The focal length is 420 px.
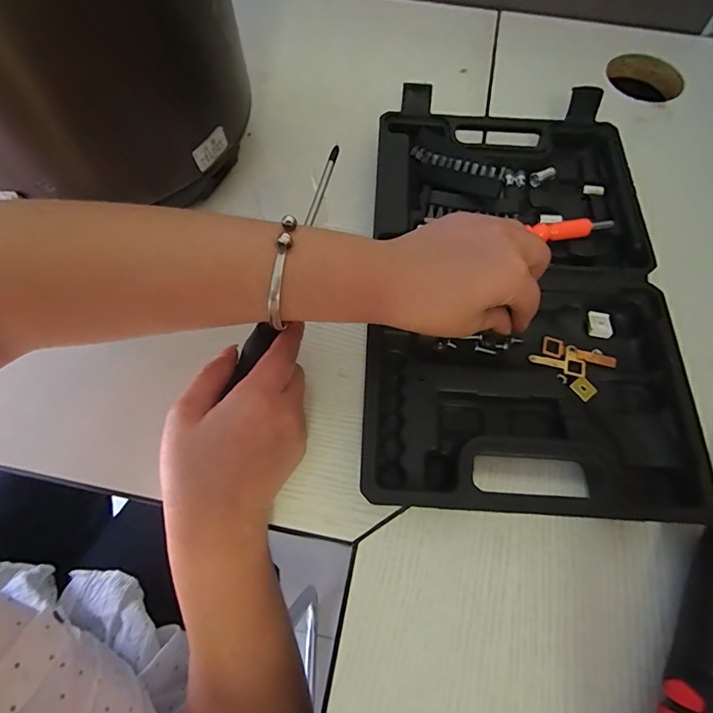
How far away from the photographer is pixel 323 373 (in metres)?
0.307

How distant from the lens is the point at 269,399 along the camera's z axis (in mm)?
228

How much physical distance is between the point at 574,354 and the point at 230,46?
0.326 metres

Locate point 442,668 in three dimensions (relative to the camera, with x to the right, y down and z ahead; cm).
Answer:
(4.8, 17.5, 23.1)

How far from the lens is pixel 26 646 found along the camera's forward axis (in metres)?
0.222

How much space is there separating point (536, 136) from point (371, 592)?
0.399 m

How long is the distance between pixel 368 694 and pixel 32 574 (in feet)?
1.412

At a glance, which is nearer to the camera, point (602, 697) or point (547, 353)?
point (602, 697)

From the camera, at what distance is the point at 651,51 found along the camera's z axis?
471mm

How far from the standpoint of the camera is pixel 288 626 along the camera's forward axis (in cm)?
25.3

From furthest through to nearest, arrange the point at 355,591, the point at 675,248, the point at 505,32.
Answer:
the point at 505,32
the point at 675,248
the point at 355,591

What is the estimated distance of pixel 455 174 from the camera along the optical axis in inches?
13.92

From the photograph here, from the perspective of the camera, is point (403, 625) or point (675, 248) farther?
point (675, 248)

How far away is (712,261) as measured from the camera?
360 millimetres

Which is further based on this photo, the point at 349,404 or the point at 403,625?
the point at 349,404

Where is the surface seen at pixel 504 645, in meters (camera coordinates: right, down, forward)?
(0.084, 0.165, 0.235)

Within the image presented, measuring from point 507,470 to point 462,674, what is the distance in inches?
4.73

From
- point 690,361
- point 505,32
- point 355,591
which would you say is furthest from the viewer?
point 505,32

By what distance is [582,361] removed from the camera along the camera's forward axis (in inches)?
11.89

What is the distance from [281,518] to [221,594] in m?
0.055

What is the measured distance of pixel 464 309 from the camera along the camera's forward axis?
0.234 meters

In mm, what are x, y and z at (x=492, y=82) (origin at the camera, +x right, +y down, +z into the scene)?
(143, -289, 451)

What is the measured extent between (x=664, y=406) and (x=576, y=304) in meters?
0.089
